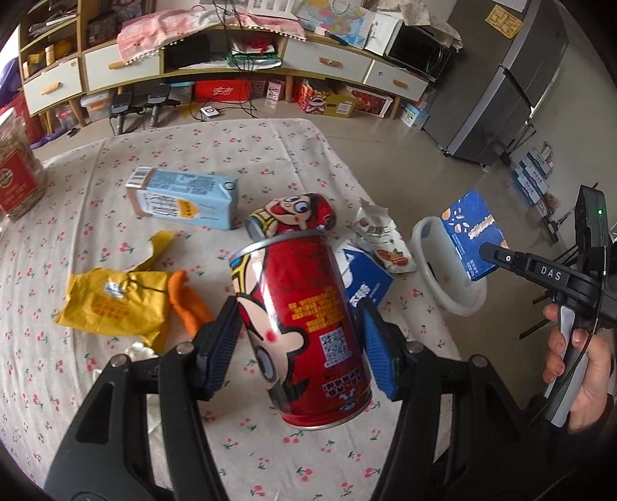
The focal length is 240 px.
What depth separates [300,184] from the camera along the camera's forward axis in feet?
1.024

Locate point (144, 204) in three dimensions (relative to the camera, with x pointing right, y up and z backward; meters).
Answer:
(-0.164, 0.041, -0.212)

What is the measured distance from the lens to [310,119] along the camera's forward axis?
41.95 inches

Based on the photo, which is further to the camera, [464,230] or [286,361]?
[464,230]

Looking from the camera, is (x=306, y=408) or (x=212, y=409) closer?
(x=306, y=408)

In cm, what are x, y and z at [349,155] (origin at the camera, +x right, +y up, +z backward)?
(21.9, 37.4, -96.3)

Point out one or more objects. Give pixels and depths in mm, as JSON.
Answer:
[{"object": "counter", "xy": [292, 153], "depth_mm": 342}, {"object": "dark blue packet", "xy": [366, 278], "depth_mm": 234}, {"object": "crumpled yellow wrapper", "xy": [115, 304], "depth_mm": 163}, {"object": "red cartoon can", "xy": [308, 331], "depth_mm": 84}, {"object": "torn white snack bag", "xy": [381, 239], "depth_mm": 300}, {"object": "pale blue milk carton", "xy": [185, 196], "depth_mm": 205}]

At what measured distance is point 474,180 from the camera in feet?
4.367

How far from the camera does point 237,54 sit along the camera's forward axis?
79.3cm

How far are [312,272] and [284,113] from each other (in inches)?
45.17

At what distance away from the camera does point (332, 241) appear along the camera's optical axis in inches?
10.81

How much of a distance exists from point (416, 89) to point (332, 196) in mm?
1423

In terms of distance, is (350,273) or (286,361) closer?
(286,361)

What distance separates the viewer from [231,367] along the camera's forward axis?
17.7 centimetres

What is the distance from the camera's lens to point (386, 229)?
308 millimetres

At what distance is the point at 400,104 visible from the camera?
1.406 m

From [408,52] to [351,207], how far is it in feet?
4.141

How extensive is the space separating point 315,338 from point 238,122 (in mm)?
381
